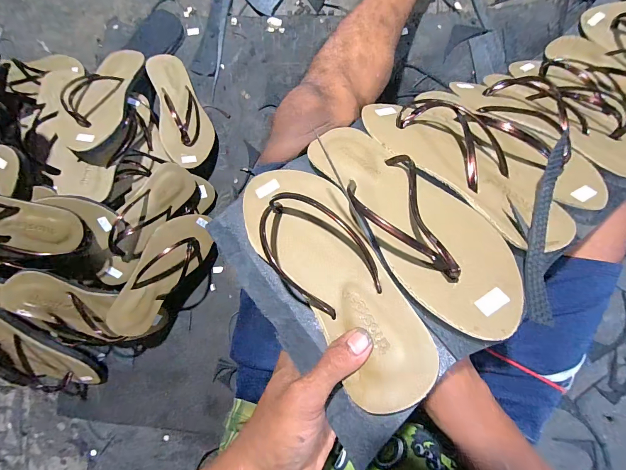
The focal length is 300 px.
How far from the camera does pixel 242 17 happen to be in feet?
1.972

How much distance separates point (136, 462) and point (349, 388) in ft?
2.101

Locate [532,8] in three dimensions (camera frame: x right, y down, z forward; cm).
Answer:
(39.5, -40.8, 54.5)

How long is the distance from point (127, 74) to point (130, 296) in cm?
39.7

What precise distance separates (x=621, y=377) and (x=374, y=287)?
1.926 feet

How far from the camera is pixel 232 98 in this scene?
601mm

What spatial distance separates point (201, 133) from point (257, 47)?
207mm

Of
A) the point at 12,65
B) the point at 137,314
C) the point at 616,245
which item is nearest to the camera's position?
the point at 616,245

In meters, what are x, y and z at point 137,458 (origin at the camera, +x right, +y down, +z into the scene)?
(-0.349, 0.445, 0.603)

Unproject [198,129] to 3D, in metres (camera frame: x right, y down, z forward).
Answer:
(-0.219, -0.203, 0.583)

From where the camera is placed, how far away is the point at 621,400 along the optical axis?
1.690ft

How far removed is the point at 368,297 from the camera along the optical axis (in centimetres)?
23.9

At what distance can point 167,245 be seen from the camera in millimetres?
526

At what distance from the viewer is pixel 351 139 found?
33.3 centimetres

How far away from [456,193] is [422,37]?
0.427 meters

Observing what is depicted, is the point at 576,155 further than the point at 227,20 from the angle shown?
No

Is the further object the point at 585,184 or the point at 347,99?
the point at 347,99

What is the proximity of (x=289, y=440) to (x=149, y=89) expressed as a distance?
64.4 centimetres

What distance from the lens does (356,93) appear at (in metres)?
0.406

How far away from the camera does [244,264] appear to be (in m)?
0.295

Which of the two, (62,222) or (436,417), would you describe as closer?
(436,417)

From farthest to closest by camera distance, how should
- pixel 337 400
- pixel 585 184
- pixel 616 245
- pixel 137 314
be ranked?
pixel 137 314 → pixel 616 245 → pixel 585 184 → pixel 337 400

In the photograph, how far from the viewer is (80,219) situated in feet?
1.500
